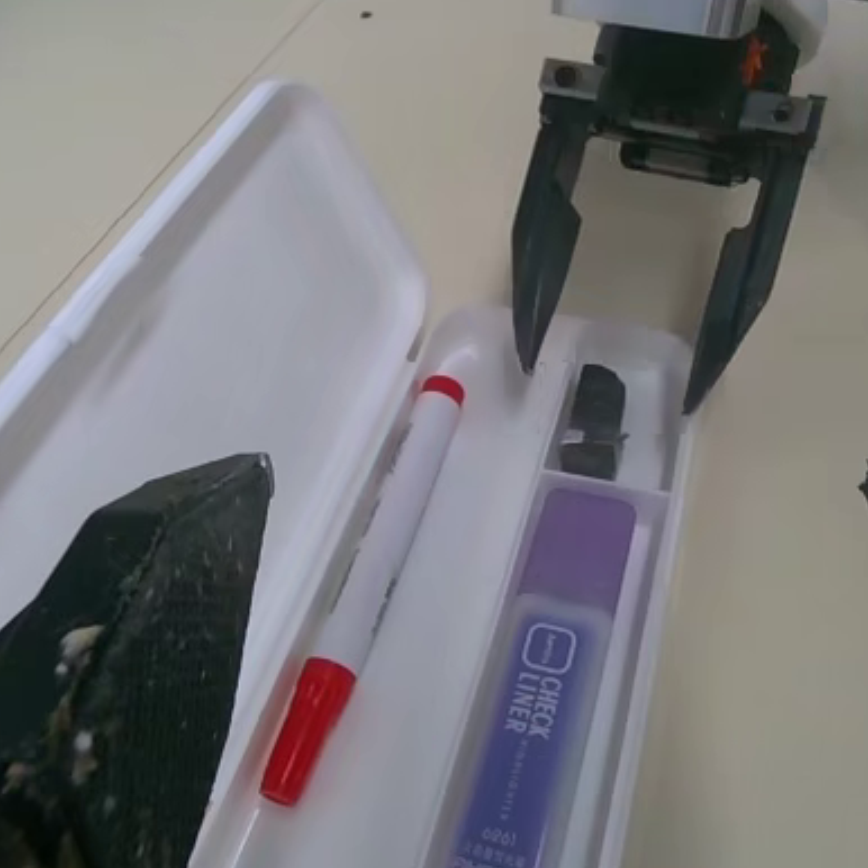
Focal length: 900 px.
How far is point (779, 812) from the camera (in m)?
0.207
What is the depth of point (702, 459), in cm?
27.4
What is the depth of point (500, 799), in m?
0.206
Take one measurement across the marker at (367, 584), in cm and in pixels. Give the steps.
Physical span ≈ 13.1 cm
Endpoints: (275, 802), (454, 380)
Span in pixels = sqrt((454 - 275)^2 + (802 - 380)^2) = 458 px
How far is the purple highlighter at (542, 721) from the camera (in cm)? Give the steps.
Physical span ≈ 2.7 cm
Endpoints: (477, 706), (584, 732)
Span in pixels = sqrt((584 - 477)^2 + (732 - 706)^2) = 110 px
Distance = focal length * physical span / span in pixels = 900 * 2.7 / 110 = 22.1 cm
